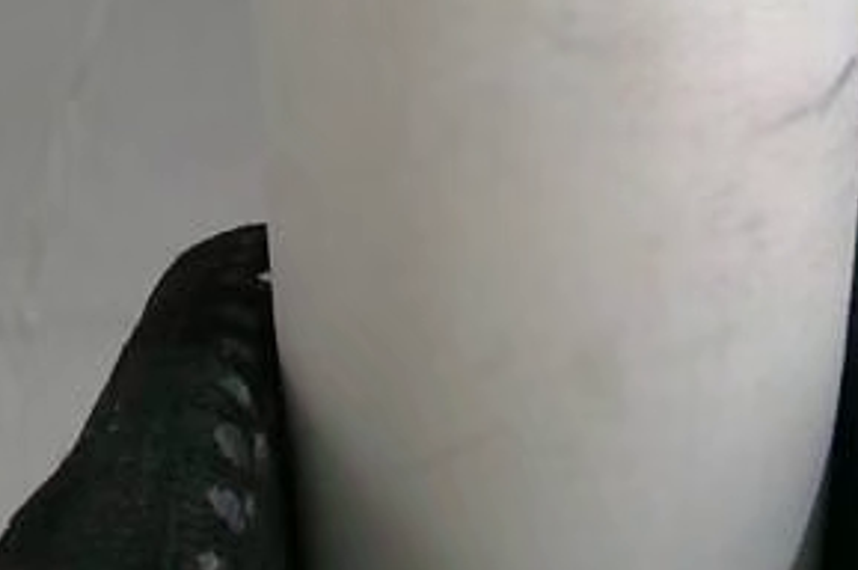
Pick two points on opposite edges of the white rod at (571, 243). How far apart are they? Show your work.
Physical size ~ 3.2 cm
Endpoints: (274, 243), (850, 243)
Size in pixels = 850 - 274 = 576 px
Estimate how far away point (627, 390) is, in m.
0.062
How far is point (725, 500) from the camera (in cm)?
6.5
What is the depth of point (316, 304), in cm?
6.7
